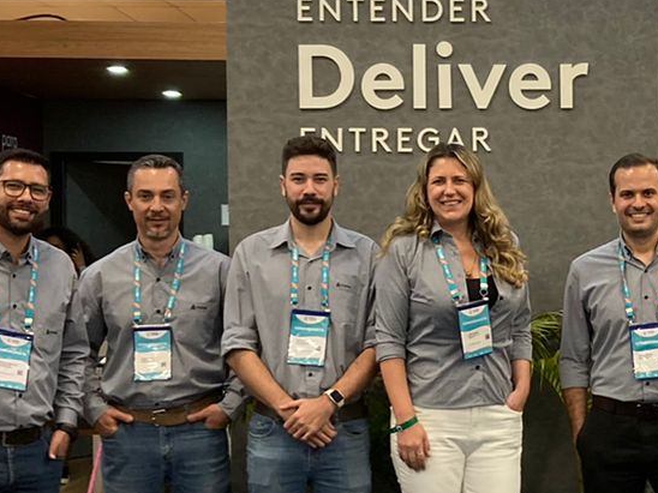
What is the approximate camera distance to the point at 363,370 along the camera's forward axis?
3.74 metres

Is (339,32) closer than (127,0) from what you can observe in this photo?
Yes

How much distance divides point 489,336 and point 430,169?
51 cm

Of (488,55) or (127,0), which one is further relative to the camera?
(127,0)

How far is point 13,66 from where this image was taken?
767 cm

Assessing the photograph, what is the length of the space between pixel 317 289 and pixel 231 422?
54 cm

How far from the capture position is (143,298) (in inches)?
155

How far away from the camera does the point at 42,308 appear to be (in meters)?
3.83

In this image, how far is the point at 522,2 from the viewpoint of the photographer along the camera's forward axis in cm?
410

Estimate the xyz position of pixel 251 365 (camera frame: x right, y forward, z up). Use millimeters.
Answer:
(-214, 3749, -341)

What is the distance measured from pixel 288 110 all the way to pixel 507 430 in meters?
1.27

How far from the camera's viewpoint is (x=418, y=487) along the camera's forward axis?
3.66 metres

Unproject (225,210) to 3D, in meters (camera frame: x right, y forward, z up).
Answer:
(-0.70, 9.25, 0.25)

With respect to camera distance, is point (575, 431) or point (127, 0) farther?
point (127, 0)

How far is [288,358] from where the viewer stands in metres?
3.74

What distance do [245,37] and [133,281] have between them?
2.84 ft

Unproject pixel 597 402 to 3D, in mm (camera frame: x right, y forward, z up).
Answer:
(757, 3560, -444)

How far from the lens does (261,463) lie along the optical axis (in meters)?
3.79

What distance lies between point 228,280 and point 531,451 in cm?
110

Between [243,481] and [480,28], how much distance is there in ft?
5.38

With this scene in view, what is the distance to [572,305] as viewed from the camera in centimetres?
364
